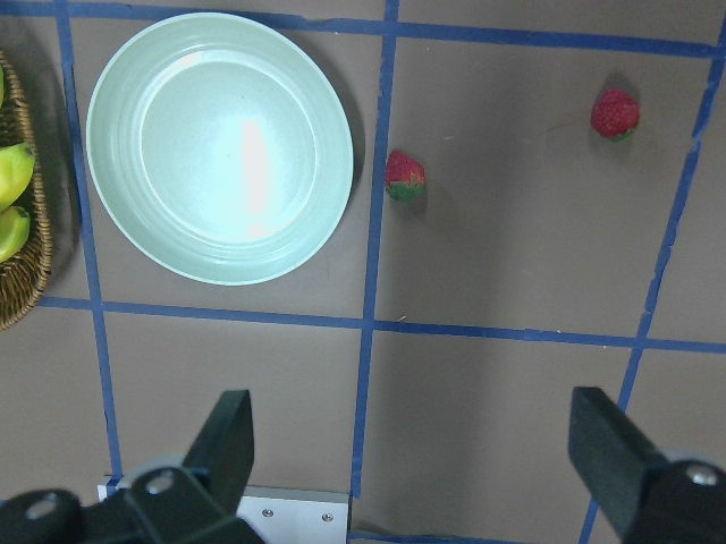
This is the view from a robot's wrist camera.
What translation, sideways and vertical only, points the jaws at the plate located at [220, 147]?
Left by 133 millimeters / up by 79 millimeters.
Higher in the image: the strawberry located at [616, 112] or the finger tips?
The strawberry located at [616, 112].
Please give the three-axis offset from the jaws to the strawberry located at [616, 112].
Right by 152 millimeters / up by 102 millimeters / forward by 236 millimeters.
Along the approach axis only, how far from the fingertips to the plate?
Roughly 265 millimeters.
